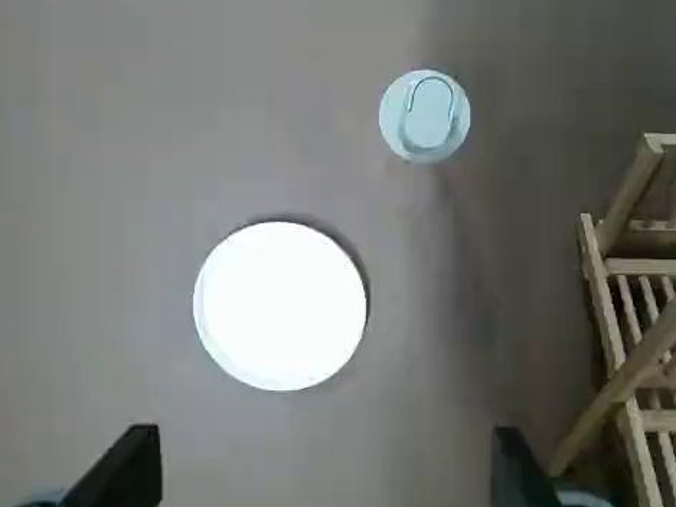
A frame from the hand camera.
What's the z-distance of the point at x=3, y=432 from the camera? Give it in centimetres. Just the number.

65.8

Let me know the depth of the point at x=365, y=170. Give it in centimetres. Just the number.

59.1

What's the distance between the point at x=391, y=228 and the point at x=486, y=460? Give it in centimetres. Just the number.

28.9

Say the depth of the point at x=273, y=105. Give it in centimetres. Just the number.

58.5

